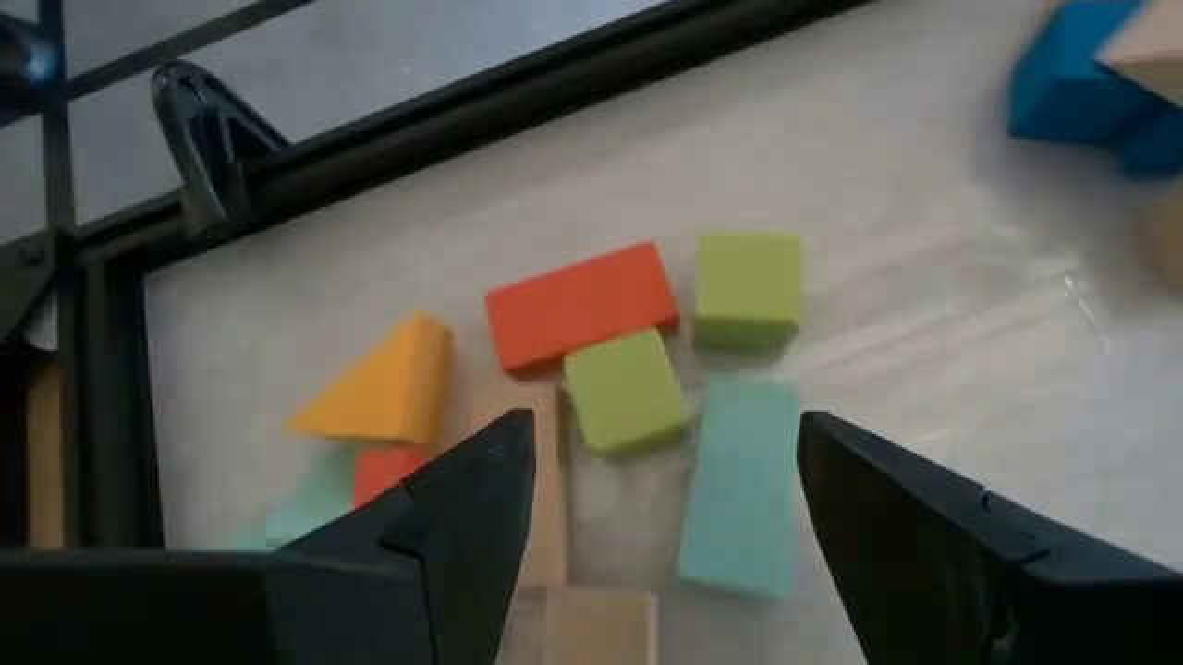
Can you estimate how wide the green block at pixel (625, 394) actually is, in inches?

In reality, the green block at pixel (625, 394) is 1.2 in wide.

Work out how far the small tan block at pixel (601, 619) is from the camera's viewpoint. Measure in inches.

The camera is separated from the small tan block at pixel (601, 619) by 6.7 in.

